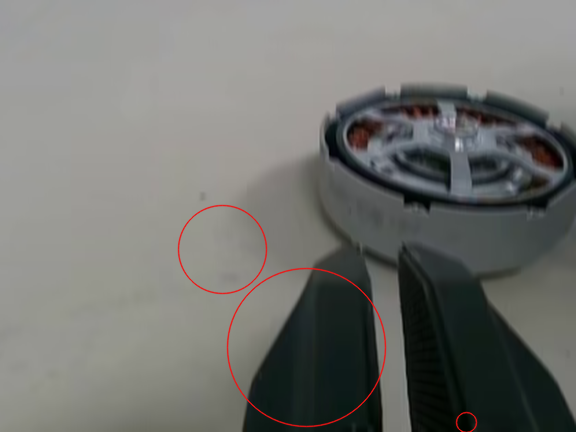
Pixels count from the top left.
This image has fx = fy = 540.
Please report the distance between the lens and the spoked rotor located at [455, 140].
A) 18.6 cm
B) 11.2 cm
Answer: A)
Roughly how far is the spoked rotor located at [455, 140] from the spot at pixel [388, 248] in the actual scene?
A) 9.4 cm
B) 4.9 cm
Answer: B)
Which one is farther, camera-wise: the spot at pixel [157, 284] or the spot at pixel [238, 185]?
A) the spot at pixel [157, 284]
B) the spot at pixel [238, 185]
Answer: B)
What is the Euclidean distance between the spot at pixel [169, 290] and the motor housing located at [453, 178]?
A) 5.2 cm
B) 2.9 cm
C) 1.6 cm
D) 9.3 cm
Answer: D)
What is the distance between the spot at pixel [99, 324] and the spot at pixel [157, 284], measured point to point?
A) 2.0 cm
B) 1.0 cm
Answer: A)
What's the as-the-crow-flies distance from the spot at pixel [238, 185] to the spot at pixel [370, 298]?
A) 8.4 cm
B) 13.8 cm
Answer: B)
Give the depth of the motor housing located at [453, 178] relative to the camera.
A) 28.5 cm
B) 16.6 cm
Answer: B)
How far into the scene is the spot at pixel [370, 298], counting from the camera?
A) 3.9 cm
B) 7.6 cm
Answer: B)
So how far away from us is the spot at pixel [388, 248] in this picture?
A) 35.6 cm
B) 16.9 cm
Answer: B)
